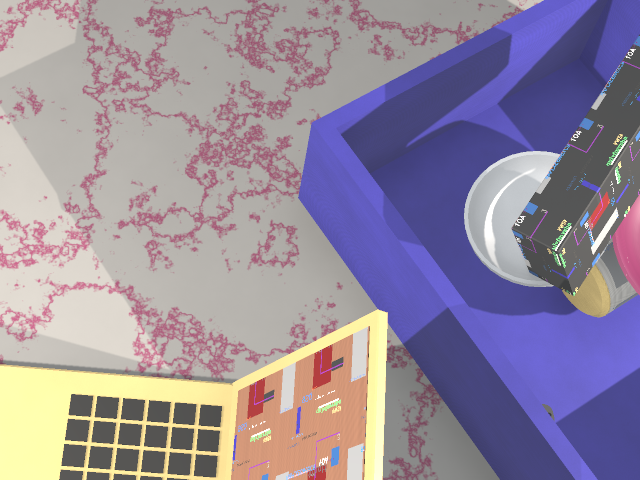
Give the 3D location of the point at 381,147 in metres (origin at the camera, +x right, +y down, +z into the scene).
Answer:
(0.049, -0.074, 1.041)

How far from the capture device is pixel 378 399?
31.89 inches

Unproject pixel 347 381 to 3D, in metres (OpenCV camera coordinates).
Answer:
(0.018, 0.091, 0.841)

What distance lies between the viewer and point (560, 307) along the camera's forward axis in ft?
3.410

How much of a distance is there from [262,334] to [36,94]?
28.1cm

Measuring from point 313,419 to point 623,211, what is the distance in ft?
0.908

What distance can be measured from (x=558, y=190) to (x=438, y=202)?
193 millimetres

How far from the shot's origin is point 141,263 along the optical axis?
3.357 feet

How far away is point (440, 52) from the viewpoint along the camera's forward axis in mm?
1137

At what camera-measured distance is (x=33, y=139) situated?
1.061 metres

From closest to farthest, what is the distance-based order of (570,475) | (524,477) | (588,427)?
(570,475) → (524,477) → (588,427)

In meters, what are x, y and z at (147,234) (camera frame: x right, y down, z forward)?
(-0.137, -0.004, 1.035)

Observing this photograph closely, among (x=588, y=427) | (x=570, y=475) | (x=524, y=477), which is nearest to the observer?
(x=570, y=475)

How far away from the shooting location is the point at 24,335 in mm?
988

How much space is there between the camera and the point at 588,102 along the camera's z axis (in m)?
1.126

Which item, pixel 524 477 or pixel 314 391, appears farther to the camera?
pixel 524 477

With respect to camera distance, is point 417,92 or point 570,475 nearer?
point 570,475

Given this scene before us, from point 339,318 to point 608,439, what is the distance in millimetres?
225

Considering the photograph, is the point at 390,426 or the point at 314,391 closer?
the point at 314,391

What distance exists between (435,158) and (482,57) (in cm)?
11.1

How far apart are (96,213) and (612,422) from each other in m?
0.435

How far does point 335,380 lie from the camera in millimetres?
854

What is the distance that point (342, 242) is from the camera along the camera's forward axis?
3.353 feet
